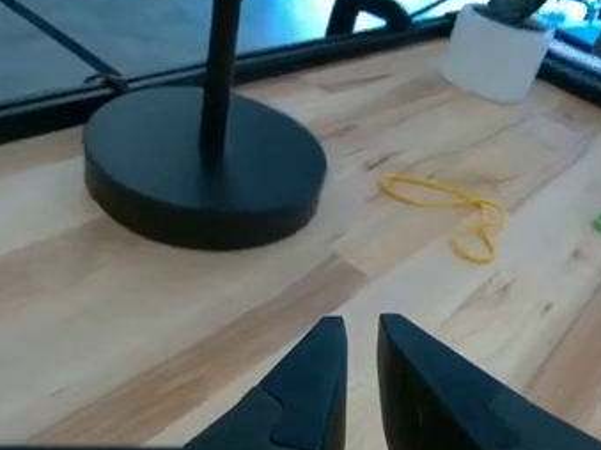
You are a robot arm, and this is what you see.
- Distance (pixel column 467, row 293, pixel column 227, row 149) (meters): 0.173
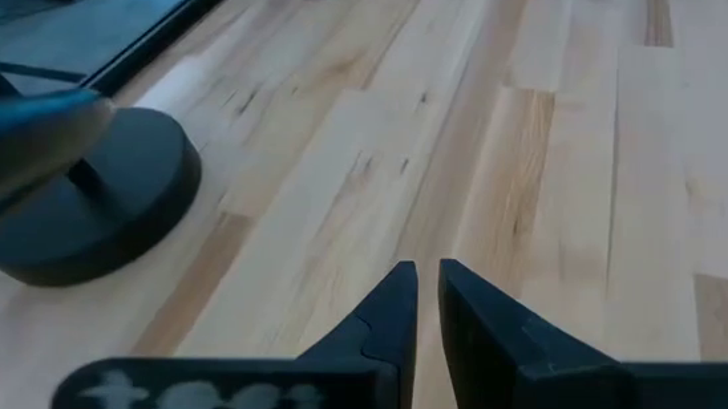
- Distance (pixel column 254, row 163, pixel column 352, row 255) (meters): 0.123
